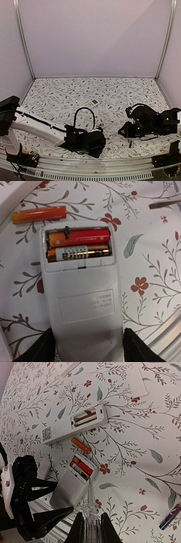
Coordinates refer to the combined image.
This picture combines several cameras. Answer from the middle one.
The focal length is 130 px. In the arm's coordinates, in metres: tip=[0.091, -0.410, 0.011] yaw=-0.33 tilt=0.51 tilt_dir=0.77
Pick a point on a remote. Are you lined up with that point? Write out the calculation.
Remote: at (82, 305)
Going straight down, the gripper lands at: (89, 334)
Error right in the picture: about -0.007 m
Error up in the picture: about 0.028 m
Picture right, in the arm's axes = (cos(yaw), sin(yaw)) = (cos(-0.33), sin(-0.33)) = (0.946, -0.324)
Picture up, in the arm's axes = (-sin(yaw), cos(yaw)) = (0.324, 0.946)
Move = error right * picture right + error up * picture up = -0.007 * (0.946, -0.324) + 0.028 * (0.324, 0.946) = (0.002, 0.029) m
Goal = tip + move = (0.091, -0.410) + (0.002, 0.029) = (0.093, -0.381) m
Distance to move = sqrt(0.002^2 + 0.029^2) = 0.029 m
Lined up (within 0.02 m)? 0.029 >= 0.02, so no
